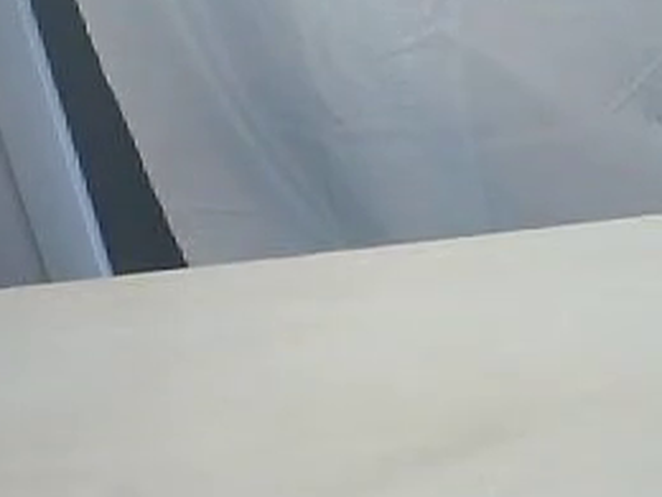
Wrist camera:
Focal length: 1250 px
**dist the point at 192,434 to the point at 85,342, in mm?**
~128 mm.

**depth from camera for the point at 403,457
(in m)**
~0.522 m.

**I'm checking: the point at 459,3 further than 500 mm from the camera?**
Yep.

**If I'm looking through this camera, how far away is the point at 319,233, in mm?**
~912 mm.

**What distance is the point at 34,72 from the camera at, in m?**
~0.996 m.

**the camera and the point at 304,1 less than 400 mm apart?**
Nope.

